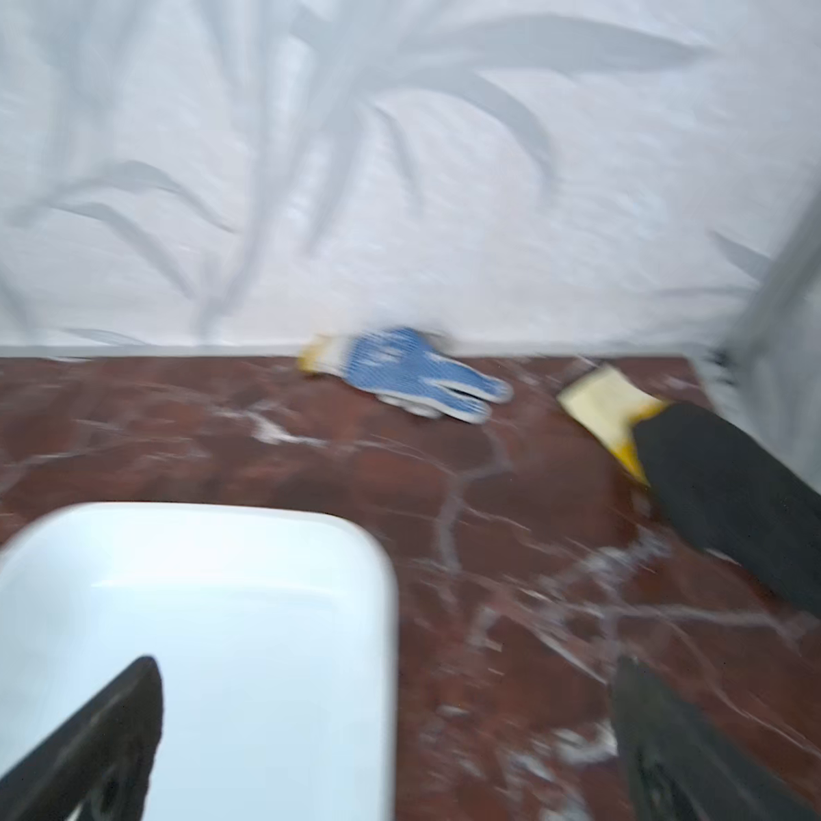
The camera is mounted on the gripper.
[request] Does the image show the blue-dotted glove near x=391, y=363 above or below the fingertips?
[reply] above
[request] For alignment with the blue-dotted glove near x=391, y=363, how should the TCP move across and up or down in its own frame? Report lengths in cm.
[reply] right: 0.4 cm, down: 8.1 cm
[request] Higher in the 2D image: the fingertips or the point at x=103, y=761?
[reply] the fingertips
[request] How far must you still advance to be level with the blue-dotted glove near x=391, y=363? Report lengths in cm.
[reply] 38.1 cm
